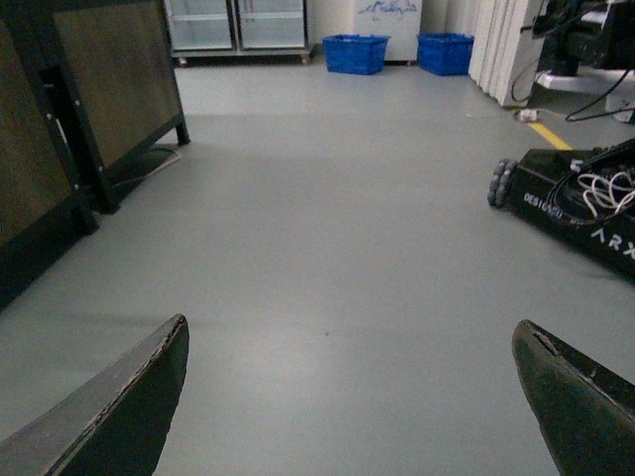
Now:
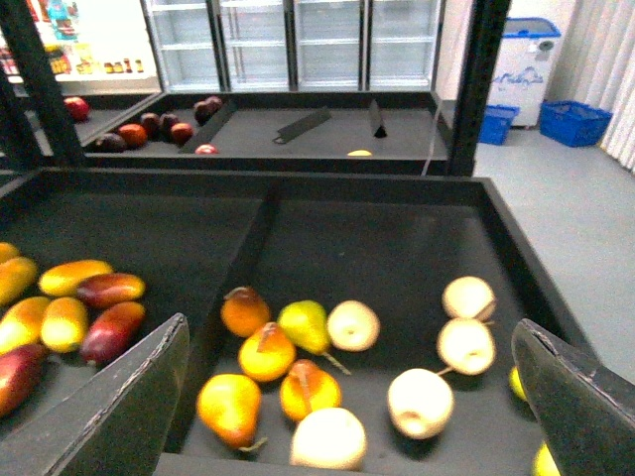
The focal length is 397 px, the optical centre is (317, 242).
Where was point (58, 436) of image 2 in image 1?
on the gripper
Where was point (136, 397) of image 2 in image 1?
on the gripper
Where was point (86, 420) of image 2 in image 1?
on the gripper
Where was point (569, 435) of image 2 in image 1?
on the gripper
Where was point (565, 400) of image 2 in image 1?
on the gripper
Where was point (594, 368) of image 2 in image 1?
on the gripper
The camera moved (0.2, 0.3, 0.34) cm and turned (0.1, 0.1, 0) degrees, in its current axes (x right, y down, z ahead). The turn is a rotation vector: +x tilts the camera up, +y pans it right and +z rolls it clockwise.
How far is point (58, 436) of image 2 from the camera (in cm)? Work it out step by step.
In image 1: it moves with the camera, so can't triangulate
Depth ≈ 6.1 cm
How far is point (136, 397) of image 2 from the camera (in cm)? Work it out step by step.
In image 1: it moves with the camera, so can't triangulate
Depth ≈ 7.5 cm
